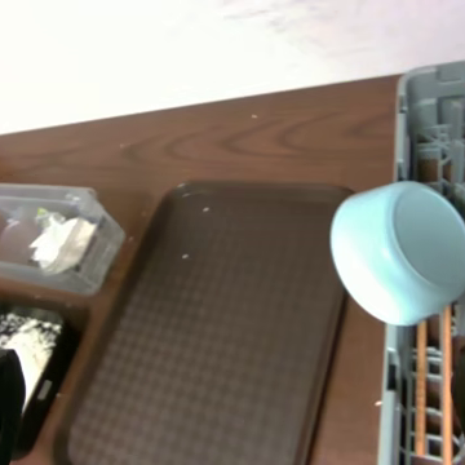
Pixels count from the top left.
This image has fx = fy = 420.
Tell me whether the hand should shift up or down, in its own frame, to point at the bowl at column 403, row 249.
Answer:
Down.
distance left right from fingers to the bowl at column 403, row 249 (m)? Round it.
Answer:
Right: 0.12m.
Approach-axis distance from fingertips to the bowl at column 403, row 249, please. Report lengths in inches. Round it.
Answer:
8in.
